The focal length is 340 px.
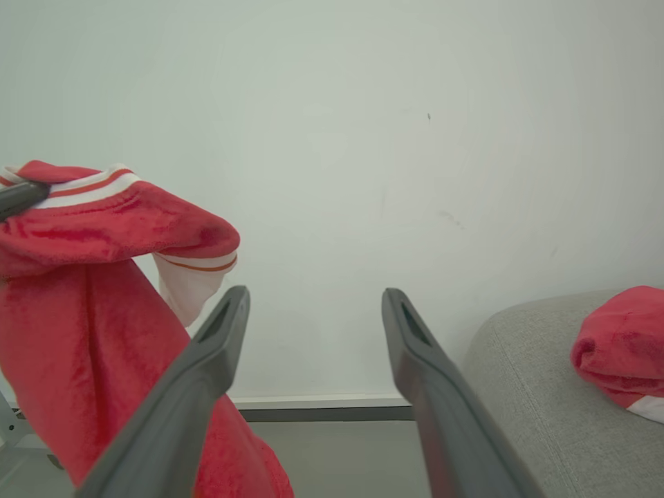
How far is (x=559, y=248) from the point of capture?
55.5 cm

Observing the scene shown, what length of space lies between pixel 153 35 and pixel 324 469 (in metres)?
0.822

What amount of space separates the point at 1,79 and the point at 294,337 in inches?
28.98

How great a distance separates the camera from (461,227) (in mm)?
567

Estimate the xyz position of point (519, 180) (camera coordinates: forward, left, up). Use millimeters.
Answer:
(533, -284, 104)

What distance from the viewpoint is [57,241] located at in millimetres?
162

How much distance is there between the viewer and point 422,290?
2.009ft

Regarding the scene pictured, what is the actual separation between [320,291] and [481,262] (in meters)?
0.289

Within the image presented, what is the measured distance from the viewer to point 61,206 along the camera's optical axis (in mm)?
170

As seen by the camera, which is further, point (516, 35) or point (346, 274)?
point (346, 274)

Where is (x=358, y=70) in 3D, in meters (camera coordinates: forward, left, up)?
(0.519, -0.037, 0.262)

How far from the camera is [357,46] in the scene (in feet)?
1.672

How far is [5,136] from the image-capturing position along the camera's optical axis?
0.634 m

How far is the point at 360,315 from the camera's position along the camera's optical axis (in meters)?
0.647

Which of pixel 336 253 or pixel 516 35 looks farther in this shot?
pixel 336 253

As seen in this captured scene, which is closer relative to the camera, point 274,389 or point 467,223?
point 467,223

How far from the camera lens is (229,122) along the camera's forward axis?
0.568 metres

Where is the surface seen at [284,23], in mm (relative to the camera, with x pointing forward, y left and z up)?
(513, 71, 330)

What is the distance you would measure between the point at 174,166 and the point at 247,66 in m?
0.213

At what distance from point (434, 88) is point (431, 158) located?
0.098 m

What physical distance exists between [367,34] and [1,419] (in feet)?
3.560
